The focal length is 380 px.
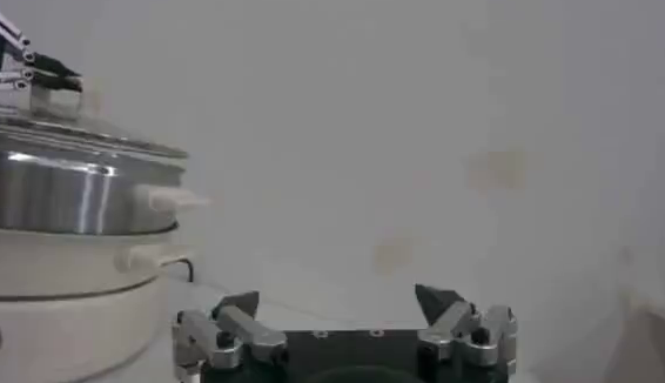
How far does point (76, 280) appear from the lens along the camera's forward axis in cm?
33.3

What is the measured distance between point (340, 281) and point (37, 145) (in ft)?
1.627

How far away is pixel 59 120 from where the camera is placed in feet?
1.116

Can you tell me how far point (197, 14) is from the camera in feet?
2.397

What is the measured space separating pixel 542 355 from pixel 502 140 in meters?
0.354

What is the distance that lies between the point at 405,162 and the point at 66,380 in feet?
1.766

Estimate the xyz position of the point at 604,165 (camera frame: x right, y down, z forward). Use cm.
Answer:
(42.4, -4.1, 60.6)

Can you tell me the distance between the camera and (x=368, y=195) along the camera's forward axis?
2.195ft

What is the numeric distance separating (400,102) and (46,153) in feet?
1.681

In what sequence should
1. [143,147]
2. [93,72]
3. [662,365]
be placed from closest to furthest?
[143,147]
[662,365]
[93,72]

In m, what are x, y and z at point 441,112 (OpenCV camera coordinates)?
(0.181, -0.132, 0.649)

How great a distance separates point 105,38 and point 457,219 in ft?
2.529

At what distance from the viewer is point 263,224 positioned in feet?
2.313

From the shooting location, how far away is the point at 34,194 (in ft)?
0.993

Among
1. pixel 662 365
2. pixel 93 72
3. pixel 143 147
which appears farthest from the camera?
pixel 93 72

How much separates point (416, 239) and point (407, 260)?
4.0 cm

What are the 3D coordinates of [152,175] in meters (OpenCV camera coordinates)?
(-0.180, -0.016, 0.377)

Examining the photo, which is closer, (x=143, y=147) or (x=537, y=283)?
(x=143, y=147)

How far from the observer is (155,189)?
374 millimetres

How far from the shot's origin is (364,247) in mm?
670

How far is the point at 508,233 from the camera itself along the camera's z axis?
2.064 ft

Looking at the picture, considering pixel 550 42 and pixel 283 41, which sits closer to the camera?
pixel 550 42

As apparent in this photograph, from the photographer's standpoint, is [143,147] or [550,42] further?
[550,42]
